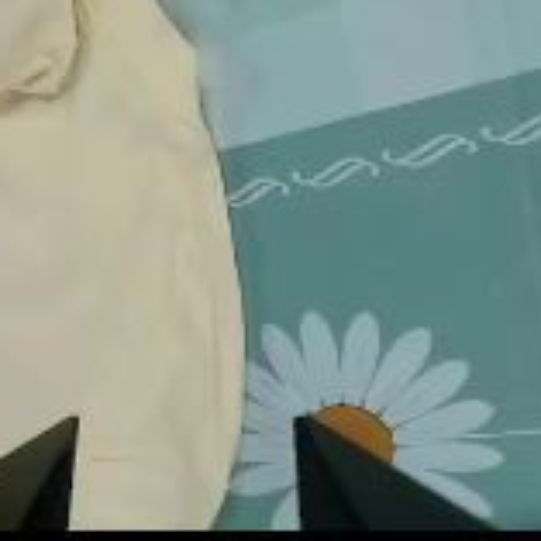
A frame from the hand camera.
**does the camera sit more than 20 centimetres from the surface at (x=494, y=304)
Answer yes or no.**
Yes

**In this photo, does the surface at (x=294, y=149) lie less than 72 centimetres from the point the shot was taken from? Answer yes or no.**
Yes

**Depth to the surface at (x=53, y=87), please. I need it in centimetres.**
33.1 centimetres

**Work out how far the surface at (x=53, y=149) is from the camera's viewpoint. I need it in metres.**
0.340 metres

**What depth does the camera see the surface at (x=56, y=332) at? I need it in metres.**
0.370 metres

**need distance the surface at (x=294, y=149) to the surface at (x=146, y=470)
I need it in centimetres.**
17.3 centimetres

